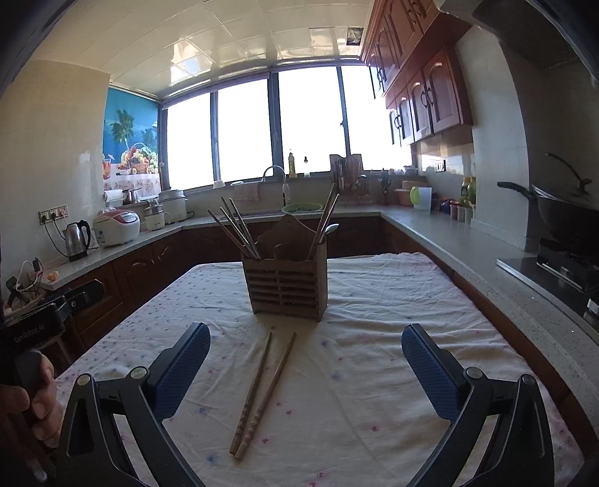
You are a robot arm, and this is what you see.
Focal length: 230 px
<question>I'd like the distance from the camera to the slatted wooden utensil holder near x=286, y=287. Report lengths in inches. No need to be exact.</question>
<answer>16 in</answer>
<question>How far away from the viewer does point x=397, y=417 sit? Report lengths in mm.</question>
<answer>195 mm</answer>
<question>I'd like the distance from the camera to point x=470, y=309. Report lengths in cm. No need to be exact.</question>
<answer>36 cm</answer>
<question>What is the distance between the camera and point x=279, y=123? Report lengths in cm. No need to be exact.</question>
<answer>195 cm</answer>
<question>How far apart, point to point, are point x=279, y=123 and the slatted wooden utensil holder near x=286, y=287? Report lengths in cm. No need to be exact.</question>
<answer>205 cm</answer>
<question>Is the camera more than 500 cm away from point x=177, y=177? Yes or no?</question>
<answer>no</answer>
